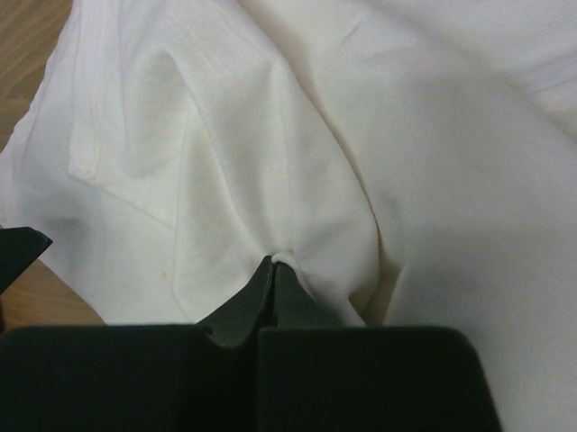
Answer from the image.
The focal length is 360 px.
- whats closer to the camera the spot at (83, 234) or the spot at (481, 145)
- the spot at (481, 145)
- What's the z-distance of the spot at (171, 221) from the camera in metres?
- roughly 0.188m
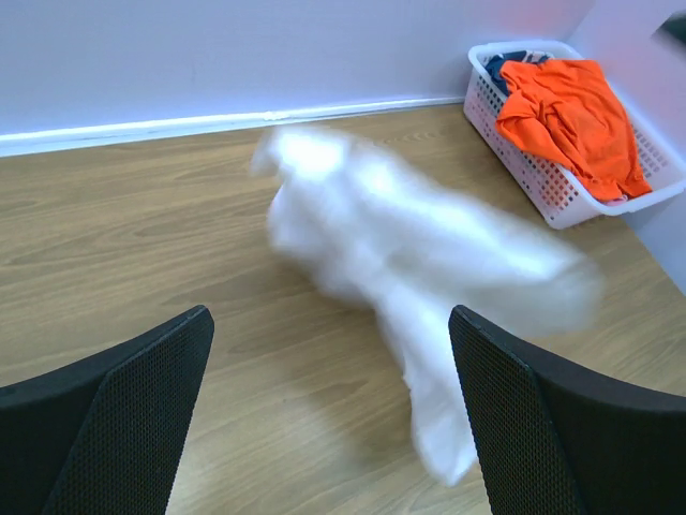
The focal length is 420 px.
- whats closer to the camera the spot at (144, 338) or the spot at (27, 417)
- the spot at (27, 417)
- What's the z-distance of the spot at (121, 309) from the camera in metres?
- roughly 0.429m
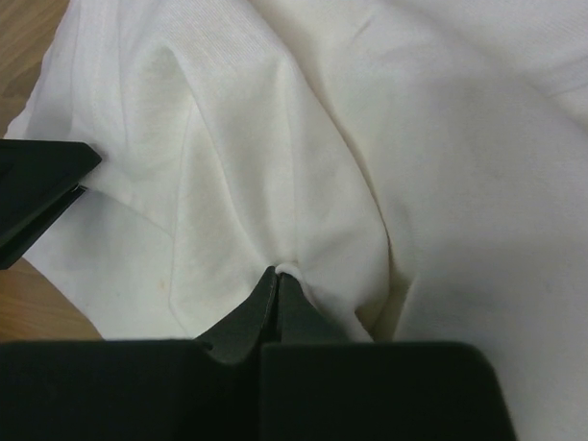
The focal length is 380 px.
- whats closer to the camera the spot at (398, 113) or the spot at (62, 112)
- the spot at (398, 113)
- What's the z-distance of the spot at (58, 43) from the camera in metres?
- roughly 0.213m
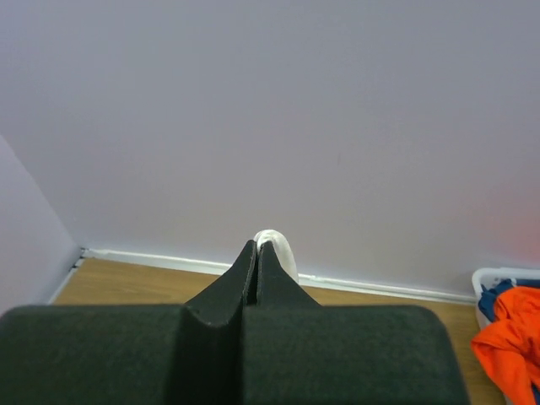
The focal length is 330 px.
- whats closer to the camera the spot at (168, 84) or the spot at (144, 180)
- the spot at (168, 84)
- What's the z-distance of the spot at (425, 33) from the camera in metres?
- roughly 0.409m
